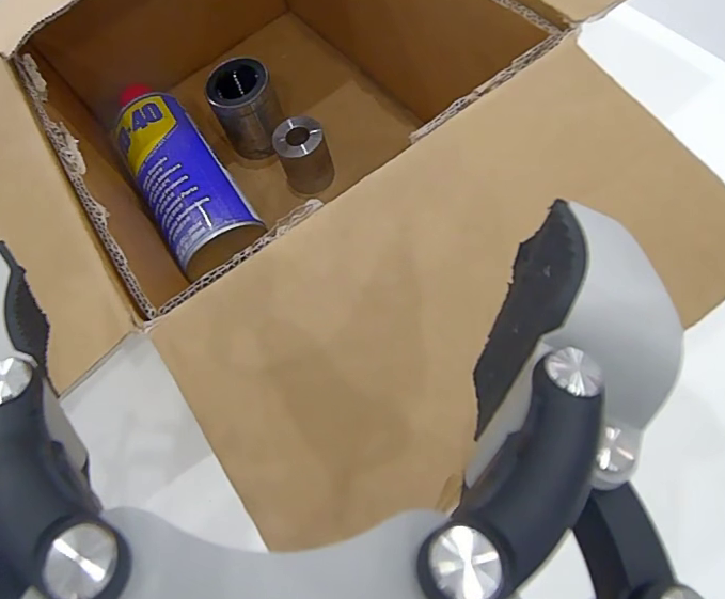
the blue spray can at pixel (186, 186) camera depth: 33.1 cm
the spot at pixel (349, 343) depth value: 20.3 cm
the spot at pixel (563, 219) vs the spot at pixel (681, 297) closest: the spot at pixel (563, 219)
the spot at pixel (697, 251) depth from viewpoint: 20.6 cm
